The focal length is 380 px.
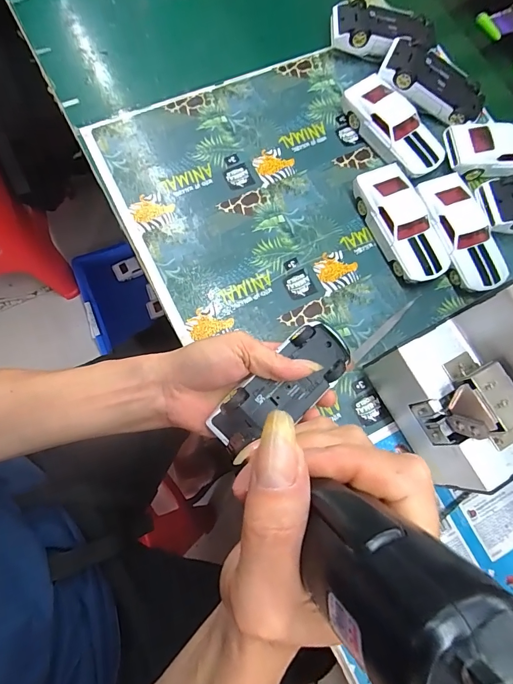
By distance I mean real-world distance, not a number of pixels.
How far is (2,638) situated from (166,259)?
35.6cm

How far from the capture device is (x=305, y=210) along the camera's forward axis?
41.7 cm

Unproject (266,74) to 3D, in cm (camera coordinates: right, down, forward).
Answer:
(1.1, -31.8, 46.4)

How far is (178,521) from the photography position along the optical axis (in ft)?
2.349

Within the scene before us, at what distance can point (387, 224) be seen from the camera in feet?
1.288

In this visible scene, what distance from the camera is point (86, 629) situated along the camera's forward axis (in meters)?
0.392

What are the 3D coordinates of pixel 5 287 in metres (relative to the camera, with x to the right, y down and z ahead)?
(-0.736, -0.157, 1.114)

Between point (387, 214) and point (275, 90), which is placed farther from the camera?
point (275, 90)

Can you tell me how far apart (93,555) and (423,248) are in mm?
471

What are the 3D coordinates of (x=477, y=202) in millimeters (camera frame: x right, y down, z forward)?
(225, -141, 399)

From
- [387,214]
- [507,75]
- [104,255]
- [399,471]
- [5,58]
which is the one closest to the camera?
[399,471]

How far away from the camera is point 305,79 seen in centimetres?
46.7

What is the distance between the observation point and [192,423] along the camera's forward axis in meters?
0.304

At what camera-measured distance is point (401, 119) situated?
1.377 ft

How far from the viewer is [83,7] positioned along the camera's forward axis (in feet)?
1.545

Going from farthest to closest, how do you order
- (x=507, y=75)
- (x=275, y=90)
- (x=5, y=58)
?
1. (x=5, y=58)
2. (x=507, y=75)
3. (x=275, y=90)

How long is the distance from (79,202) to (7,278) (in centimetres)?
32.6

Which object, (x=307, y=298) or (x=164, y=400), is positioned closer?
(x=164, y=400)

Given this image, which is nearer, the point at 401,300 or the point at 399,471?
the point at 399,471

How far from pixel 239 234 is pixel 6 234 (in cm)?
69.0

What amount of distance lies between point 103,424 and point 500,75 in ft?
2.157

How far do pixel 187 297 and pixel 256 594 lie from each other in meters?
0.297

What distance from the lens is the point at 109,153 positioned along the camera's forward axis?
16.48 inches
